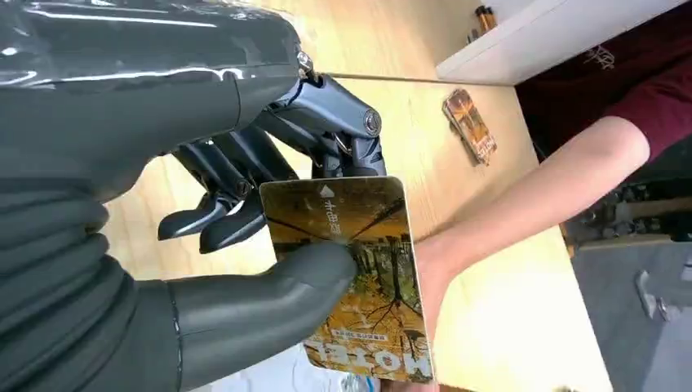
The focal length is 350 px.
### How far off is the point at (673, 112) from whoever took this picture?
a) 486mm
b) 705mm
a

